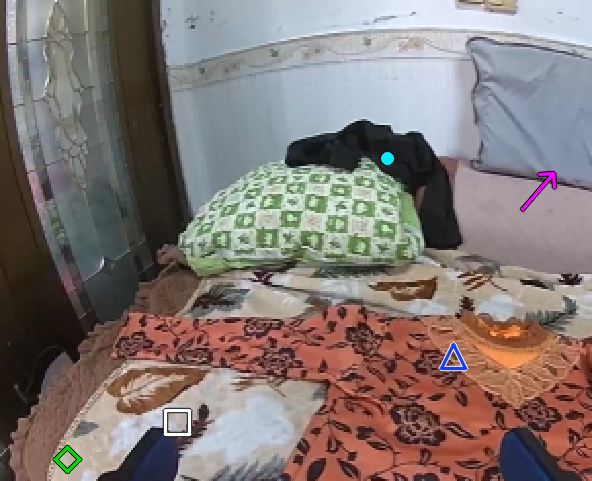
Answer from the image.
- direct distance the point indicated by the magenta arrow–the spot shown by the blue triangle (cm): 57.6
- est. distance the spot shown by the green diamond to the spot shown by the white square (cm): 19.5
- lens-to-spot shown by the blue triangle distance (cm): 52.0
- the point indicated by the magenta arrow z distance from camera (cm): 75.9
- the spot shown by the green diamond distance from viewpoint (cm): 41.4
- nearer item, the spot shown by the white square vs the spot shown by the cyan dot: spot shown by the white square
